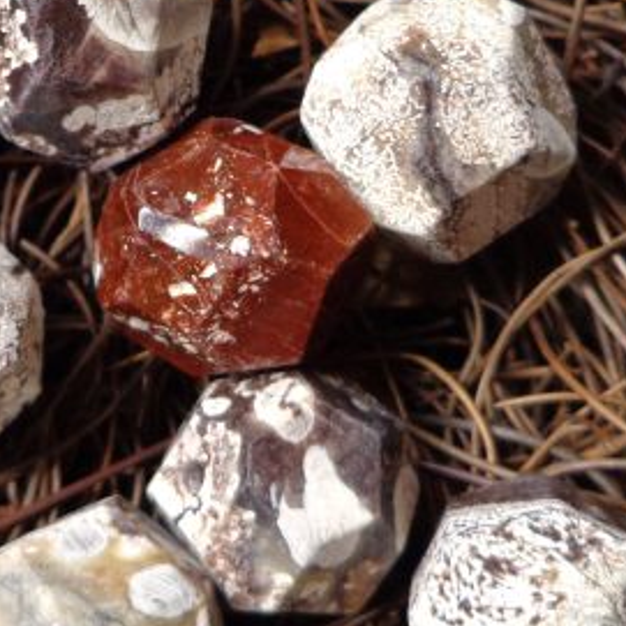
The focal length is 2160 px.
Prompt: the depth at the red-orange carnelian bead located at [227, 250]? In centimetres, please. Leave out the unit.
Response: 14.3

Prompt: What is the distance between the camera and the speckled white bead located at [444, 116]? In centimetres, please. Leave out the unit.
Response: 14.2

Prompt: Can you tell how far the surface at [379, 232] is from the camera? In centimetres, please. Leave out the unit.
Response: 14.7

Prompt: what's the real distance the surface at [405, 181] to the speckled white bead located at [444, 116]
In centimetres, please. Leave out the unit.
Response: 0.5

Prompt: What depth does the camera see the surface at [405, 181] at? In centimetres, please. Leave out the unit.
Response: 14.3

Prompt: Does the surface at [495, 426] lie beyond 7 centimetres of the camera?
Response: yes

